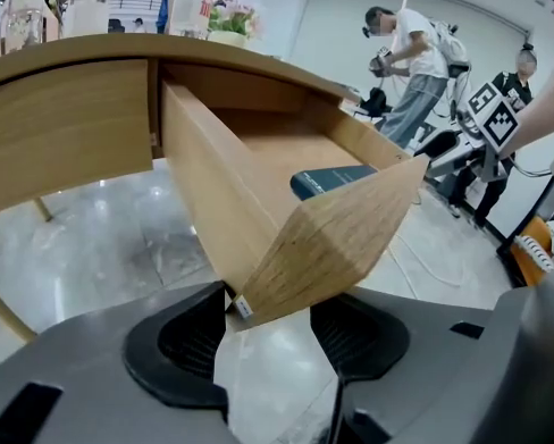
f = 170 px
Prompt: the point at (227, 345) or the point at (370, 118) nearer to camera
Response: the point at (227, 345)

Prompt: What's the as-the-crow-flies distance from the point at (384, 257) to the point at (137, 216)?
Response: ~0.933 metres

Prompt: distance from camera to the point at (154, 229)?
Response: ~0.484 metres

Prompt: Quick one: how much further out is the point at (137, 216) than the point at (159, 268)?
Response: ~0.079 metres

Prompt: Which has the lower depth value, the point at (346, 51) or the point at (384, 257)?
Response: the point at (384, 257)

